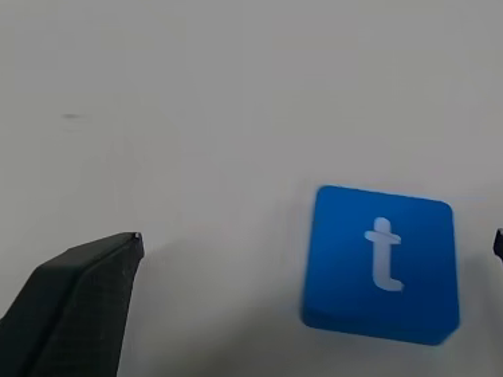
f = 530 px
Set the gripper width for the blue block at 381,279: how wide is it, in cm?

approx. 3.0 cm

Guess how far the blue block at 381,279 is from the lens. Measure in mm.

approx. 105 mm

